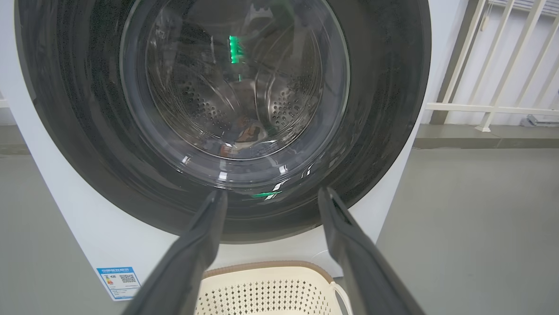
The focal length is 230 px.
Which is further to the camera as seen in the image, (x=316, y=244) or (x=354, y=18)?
(x=316, y=244)

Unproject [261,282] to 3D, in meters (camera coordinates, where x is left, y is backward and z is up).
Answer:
(0.037, -0.470, -0.254)

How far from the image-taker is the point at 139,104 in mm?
313

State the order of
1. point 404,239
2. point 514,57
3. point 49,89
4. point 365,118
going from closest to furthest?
point 49,89, point 365,118, point 404,239, point 514,57

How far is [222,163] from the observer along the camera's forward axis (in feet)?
1.27

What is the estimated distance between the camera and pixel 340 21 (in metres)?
0.28

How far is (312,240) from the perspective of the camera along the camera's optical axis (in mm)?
484

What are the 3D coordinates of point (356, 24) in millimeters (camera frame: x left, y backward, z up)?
(-92, -272, 159)

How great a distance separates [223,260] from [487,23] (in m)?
1.69

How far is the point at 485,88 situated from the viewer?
1341 millimetres

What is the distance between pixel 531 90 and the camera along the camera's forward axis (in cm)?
135.4

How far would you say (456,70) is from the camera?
127.0cm

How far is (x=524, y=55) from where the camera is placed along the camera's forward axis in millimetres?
1248

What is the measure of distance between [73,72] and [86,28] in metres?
0.05

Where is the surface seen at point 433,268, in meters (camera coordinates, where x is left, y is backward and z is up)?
(-0.420, -0.622, -0.302)

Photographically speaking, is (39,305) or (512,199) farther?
(512,199)

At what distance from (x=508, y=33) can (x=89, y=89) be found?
1852mm

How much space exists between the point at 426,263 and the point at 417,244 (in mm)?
69

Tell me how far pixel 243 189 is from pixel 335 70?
0.23 metres

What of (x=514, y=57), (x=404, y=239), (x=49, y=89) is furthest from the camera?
(x=514, y=57)

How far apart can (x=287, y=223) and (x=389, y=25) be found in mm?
312

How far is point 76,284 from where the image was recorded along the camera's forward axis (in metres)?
0.52

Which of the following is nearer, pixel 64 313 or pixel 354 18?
pixel 354 18
